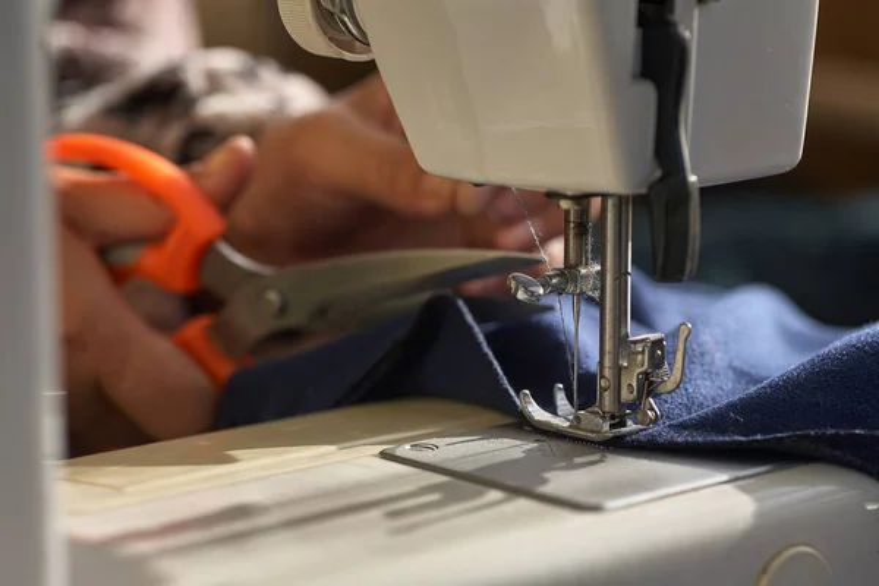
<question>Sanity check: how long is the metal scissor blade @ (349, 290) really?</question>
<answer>That's around 10.3 cm.</answer>
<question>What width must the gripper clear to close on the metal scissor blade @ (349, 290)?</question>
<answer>2.2 cm</answer>
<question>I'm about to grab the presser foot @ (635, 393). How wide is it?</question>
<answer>Approximately 1.7 cm.</answer>
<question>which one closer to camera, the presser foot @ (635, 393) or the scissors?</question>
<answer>That would be the presser foot.</answer>
